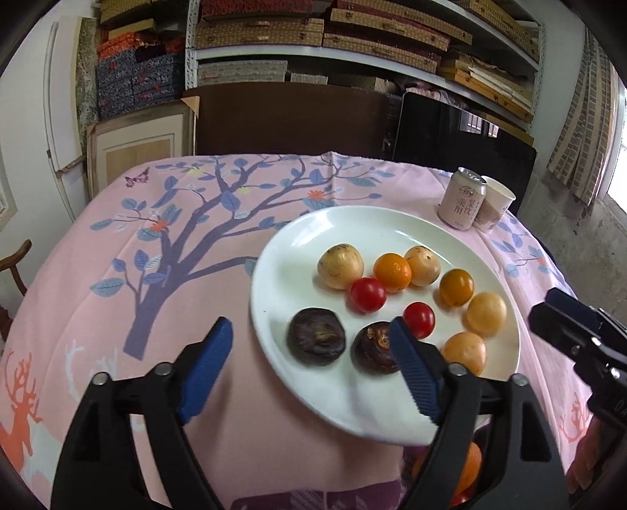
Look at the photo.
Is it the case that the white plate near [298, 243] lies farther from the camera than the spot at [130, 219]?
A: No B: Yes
A: No
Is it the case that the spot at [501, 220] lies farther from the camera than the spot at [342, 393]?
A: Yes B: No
A: Yes
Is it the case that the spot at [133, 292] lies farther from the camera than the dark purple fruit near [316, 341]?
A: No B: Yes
B: Yes
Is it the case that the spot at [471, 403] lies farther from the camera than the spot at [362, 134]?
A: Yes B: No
B: No
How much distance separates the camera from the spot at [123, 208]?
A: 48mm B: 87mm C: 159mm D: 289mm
D: 289mm
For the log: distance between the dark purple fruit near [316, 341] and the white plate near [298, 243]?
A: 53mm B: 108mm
B: 108mm
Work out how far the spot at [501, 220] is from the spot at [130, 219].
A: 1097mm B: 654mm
B: 654mm
